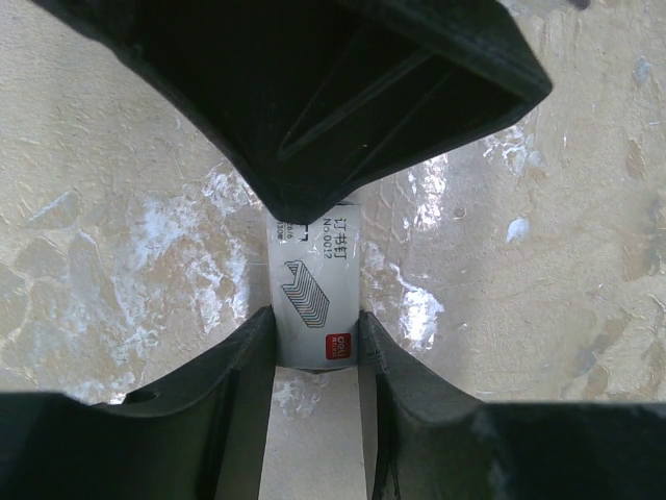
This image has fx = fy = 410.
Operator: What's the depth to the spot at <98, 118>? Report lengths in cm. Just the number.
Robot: 14.0
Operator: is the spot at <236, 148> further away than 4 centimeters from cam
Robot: Yep
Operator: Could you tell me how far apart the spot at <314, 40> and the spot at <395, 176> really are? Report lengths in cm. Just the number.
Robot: 8.2
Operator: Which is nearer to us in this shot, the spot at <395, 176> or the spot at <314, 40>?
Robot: spot at <314, 40>
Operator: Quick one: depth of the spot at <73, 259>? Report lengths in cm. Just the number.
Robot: 14.6
